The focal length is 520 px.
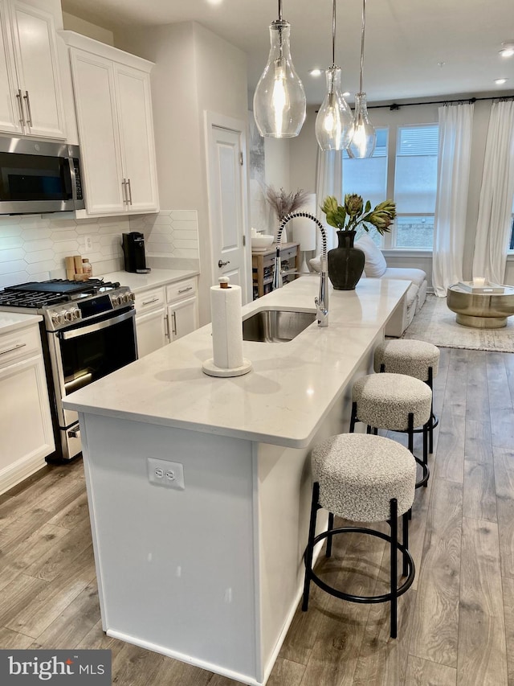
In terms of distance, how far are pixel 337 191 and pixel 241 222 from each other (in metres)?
3.65

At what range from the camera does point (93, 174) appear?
141 inches

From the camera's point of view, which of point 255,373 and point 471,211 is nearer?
point 255,373

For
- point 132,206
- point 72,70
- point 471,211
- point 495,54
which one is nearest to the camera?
point 72,70

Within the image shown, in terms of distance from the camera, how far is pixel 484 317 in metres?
5.95

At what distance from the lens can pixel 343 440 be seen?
1.98 metres

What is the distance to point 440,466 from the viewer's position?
9.96 feet

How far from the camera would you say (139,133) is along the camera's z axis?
4.00m

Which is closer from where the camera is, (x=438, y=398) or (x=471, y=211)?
(x=438, y=398)

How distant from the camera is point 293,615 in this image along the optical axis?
197 cm

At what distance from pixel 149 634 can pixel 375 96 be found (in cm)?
721

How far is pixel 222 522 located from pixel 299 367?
2.06ft

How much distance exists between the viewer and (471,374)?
455 cm

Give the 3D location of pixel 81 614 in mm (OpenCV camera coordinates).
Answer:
(-672, 1037, 1997)

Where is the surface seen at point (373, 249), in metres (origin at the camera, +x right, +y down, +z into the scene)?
(1.44, -1.15, 6.46)

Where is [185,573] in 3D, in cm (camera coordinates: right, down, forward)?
(-23, 75, 171)

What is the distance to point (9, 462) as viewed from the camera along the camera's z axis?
9.12 ft

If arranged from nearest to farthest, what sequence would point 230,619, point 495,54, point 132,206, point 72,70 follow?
1. point 230,619
2. point 72,70
3. point 132,206
4. point 495,54

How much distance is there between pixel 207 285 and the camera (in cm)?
442

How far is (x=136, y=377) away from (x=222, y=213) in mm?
2942

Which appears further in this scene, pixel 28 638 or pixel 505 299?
pixel 505 299

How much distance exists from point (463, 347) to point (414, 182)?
11.6 ft

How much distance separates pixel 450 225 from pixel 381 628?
22.3ft
